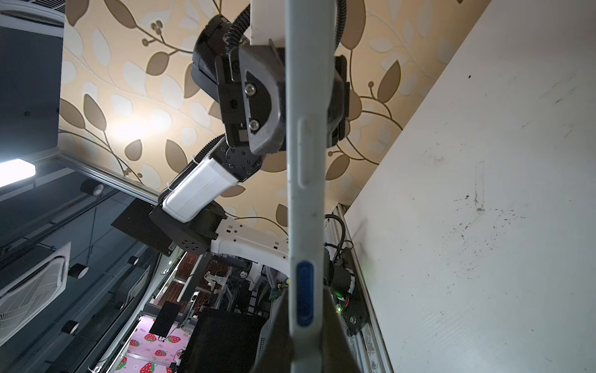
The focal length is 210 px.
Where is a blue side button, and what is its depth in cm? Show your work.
Pixel: (305, 271)
Opposite edges: (305, 261), (305, 326)
Apparent span = 326 - 261 = 65 px
Actual span ~ 2.1 cm
Depth = focal length * actual span / apparent span = 210 * 2.1 / 65 = 6.8 cm
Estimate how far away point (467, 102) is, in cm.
42.8
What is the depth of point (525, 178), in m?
0.280
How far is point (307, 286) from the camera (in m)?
0.065
